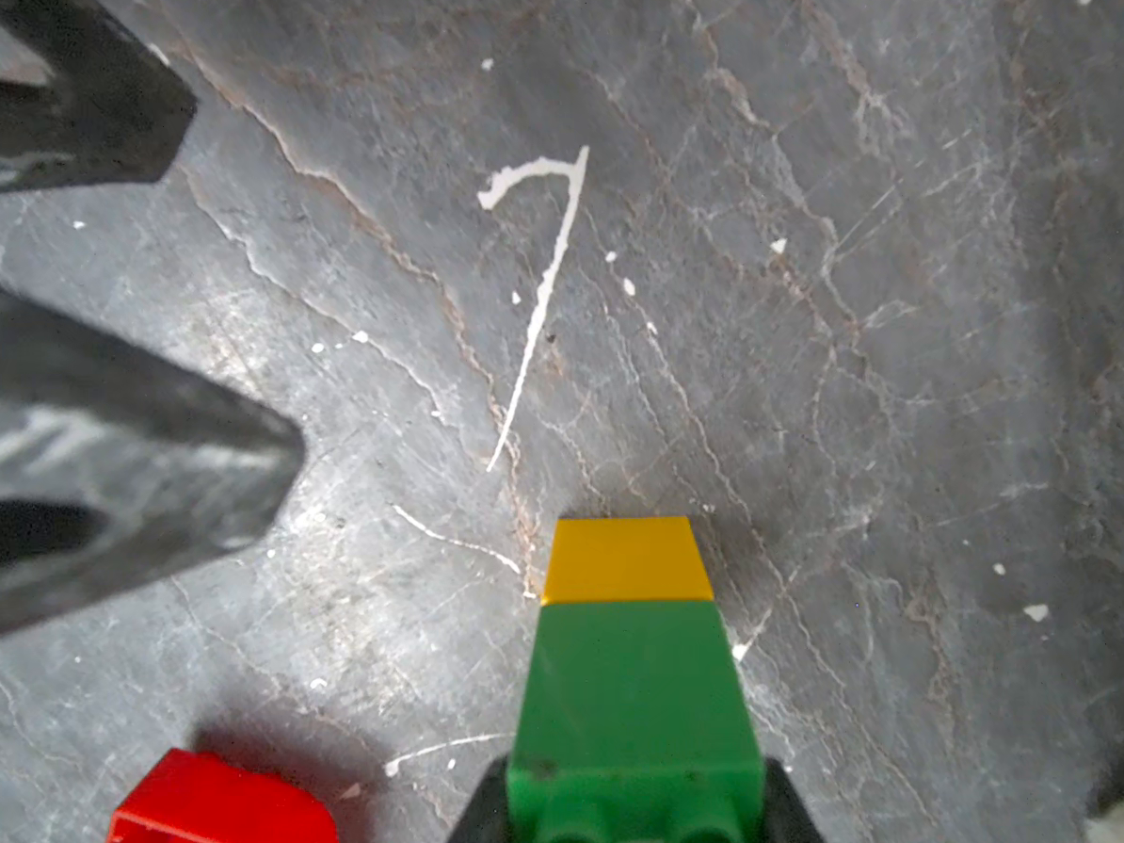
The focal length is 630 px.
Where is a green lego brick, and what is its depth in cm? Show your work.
Pixel: (633, 758)
Endpoints: (508, 796), (762, 796)
Apparent size = 762 - 508 = 254 px
Actual size ≈ 3.1 cm
Depth = focal length * actual size / apparent size = 630 * 3.1 / 254 = 7.7 cm
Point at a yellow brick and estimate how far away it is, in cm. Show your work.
Pixel: (614, 561)
Endpoints: (550, 561), (699, 558)
Apparent size = sqrt((699 - 550)^2 + (561 - 558)^2) = 149 px
Actual size ≈ 3.0 cm
Depth = focal length * actual size / apparent size = 630 * 3.0 / 149 = 12.7 cm
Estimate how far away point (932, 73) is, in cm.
13.1
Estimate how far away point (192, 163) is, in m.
0.13
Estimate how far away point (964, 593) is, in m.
0.16
